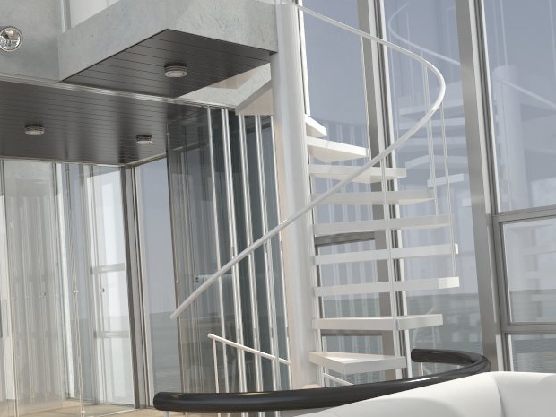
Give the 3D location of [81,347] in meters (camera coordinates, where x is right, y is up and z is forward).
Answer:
(-2.04, -1.44, 8.27)

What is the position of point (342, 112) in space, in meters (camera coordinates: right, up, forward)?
(0.53, 0.79, 6.65)

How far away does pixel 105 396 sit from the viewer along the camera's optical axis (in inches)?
331

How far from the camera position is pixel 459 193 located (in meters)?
5.76

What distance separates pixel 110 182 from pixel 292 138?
4.23 metres

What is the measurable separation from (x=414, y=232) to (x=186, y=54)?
2228mm

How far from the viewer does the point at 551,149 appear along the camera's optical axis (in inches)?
206

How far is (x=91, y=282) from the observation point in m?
8.47

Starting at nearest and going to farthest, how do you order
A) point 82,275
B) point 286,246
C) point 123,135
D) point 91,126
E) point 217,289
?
point 286,246 → point 217,289 → point 91,126 → point 123,135 → point 82,275

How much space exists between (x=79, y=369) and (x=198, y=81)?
3.91 metres

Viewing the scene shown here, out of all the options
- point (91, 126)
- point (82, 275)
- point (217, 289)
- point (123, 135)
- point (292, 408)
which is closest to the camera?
point (292, 408)

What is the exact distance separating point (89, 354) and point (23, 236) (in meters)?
1.39

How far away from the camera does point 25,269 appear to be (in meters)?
8.03

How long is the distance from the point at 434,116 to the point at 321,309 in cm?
194

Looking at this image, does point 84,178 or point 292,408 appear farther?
point 84,178

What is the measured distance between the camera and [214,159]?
6468mm

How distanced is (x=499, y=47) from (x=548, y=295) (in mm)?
1746

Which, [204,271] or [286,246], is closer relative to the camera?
[286,246]

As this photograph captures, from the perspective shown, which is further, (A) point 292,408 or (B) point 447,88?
(B) point 447,88

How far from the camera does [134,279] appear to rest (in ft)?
28.9

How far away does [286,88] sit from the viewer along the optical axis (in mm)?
5073

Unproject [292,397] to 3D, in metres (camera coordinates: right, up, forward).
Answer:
(0.07, -0.93, 3.86)

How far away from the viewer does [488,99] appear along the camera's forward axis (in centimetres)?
560
